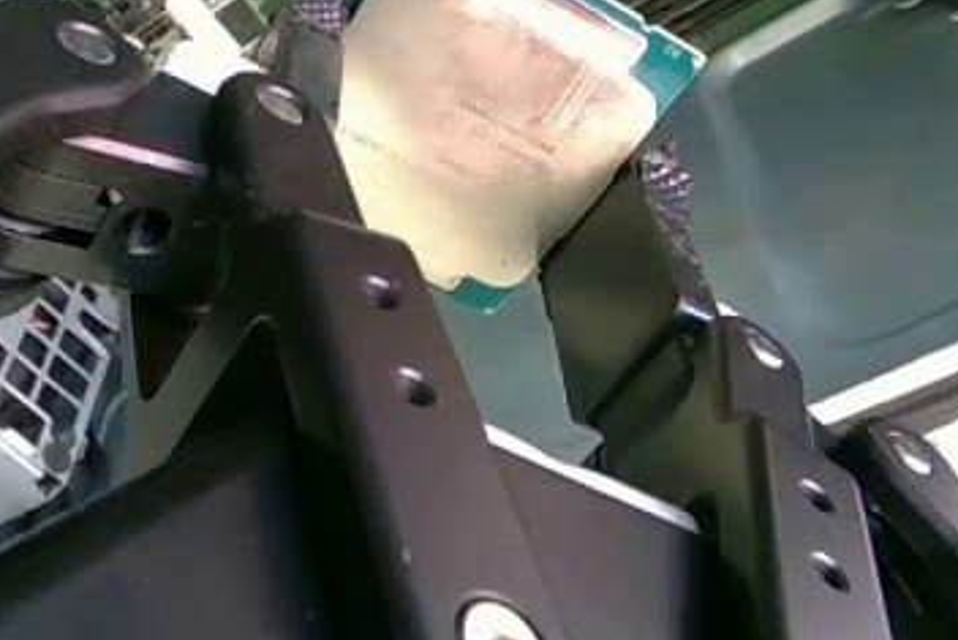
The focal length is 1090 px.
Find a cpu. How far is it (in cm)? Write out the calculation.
Pixel: (504, 99)
Endpoints: (341, 30), (602, 189)
Size in pixels = √((602 - 341)² + (189 - 30)²) = 306 px
Real size ≈ 4.2 cm
Depth = focal length · real size / size in pixels = 1090 · 4.2 / 306 = 15.0 cm
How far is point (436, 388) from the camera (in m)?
0.08
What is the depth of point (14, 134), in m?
0.09
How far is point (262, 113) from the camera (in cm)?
10.9
